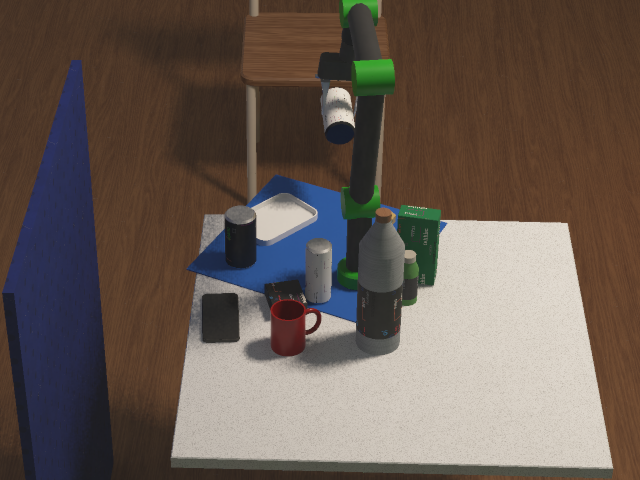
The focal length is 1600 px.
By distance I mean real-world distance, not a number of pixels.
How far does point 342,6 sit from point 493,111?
7.278ft

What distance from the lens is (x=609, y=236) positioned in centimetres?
482.6

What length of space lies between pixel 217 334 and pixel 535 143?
231.2 centimetres

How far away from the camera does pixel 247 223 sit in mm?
3307

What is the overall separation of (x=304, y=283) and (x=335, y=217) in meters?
0.252

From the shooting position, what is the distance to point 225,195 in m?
4.975

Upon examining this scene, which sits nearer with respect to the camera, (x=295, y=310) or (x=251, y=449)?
(x=251, y=449)

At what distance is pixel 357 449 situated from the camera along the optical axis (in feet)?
9.621

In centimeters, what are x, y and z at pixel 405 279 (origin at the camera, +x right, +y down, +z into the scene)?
(17.3, 8.0, 324.6)

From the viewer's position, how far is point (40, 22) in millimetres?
5884

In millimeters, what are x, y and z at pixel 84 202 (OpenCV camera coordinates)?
(-503, -80, 3426)

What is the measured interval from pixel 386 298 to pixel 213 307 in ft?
1.280

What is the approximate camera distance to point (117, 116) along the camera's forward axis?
535.0 centimetres

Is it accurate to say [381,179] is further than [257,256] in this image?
Yes

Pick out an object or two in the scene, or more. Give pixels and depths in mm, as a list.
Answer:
- phone (220, 318): 3228 mm
- bottle (380, 287): 3057 mm

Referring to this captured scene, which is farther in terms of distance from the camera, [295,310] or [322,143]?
[322,143]

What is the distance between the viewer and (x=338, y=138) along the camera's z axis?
3447 millimetres

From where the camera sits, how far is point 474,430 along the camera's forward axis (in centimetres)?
297.9
